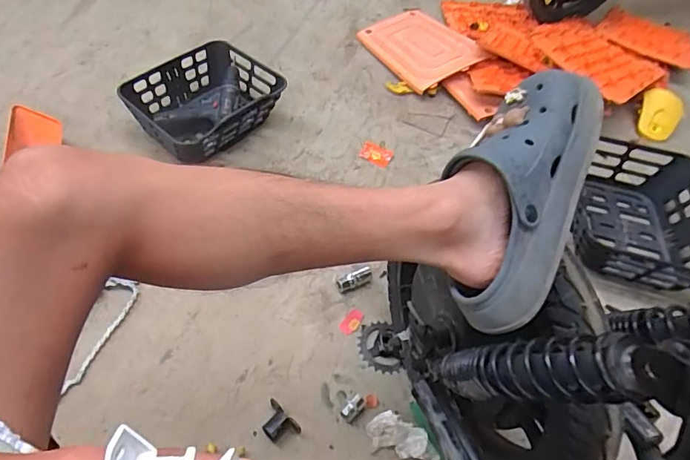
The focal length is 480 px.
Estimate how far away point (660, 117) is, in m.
1.230
